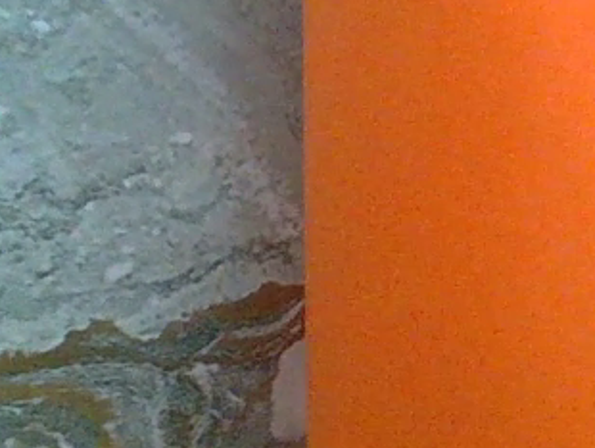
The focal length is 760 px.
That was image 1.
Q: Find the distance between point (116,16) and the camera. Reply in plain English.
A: The depth is 7.9 centimetres.
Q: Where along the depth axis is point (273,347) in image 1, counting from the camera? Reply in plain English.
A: Its depth is about 9.0 centimetres.
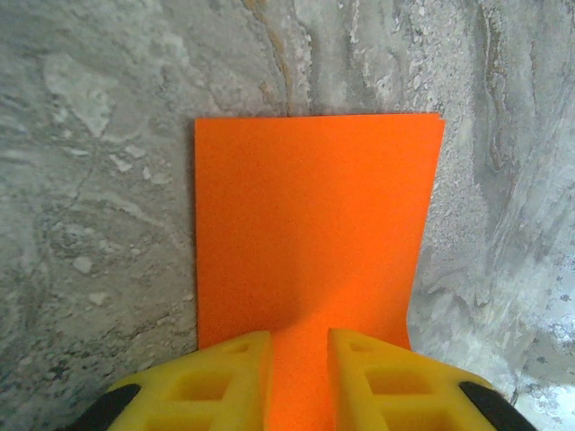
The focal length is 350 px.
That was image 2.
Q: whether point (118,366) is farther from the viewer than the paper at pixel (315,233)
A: no
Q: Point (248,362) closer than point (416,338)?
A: yes
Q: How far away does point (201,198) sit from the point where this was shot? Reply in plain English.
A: The depth is 6.7 centimetres.
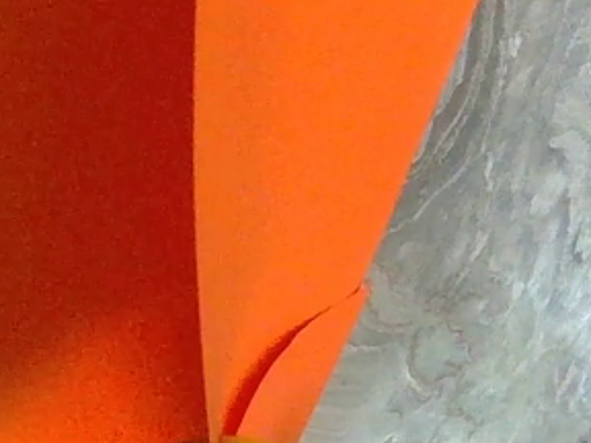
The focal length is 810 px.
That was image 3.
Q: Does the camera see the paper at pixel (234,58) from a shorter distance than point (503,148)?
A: yes
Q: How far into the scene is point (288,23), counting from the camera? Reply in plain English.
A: I'd estimate 9.7 centimetres.
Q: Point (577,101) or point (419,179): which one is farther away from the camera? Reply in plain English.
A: I think point (577,101).
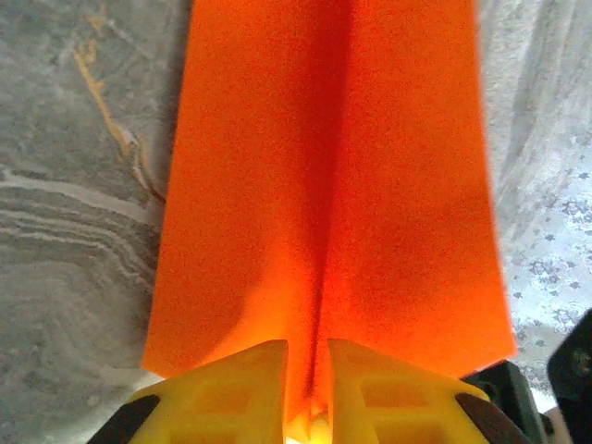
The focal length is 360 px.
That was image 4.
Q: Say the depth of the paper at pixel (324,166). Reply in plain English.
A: Looks like 9.9 centimetres.
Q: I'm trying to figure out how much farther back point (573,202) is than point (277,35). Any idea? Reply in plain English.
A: About 53.8 centimetres further away.
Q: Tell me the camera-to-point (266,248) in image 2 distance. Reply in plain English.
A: Its depth is about 8.2 centimetres.
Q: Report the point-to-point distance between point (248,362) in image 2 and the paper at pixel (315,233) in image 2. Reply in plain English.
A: Estimated: 3.6 centimetres.
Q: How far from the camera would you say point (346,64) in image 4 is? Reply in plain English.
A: 9.0 centimetres.
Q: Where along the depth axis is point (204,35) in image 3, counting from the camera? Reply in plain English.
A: Looks like 8.5 centimetres.
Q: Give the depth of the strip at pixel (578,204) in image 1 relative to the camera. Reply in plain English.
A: Maybe 6.9 centimetres.
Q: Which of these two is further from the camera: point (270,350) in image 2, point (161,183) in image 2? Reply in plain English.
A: Point (270,350) in image 2 is further.
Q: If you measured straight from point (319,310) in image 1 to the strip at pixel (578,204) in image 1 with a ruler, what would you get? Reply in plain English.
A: Roughly 2.9 centimetres.
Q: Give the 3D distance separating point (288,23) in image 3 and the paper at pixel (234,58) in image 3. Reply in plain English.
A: Estimated: 1.0 centimetres.
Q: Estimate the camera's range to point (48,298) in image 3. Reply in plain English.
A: It's roughly 8.4 centimetres from the lens.
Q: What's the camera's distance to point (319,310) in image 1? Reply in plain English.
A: Approximately 8.0 centimetres.
